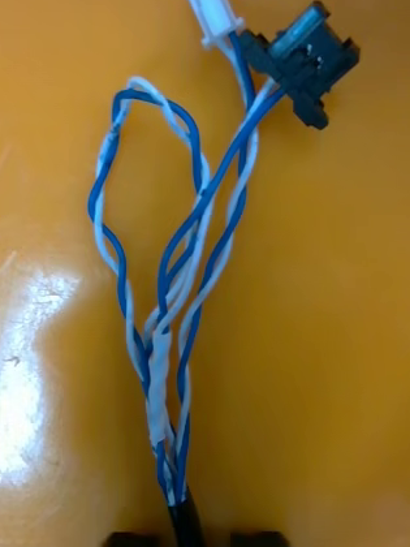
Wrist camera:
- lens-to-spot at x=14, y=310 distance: 9cm
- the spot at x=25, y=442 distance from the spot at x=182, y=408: 3cm
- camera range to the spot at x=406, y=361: 8cm
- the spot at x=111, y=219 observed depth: 8cm
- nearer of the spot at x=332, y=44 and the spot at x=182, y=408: the spot at x=332, y=44
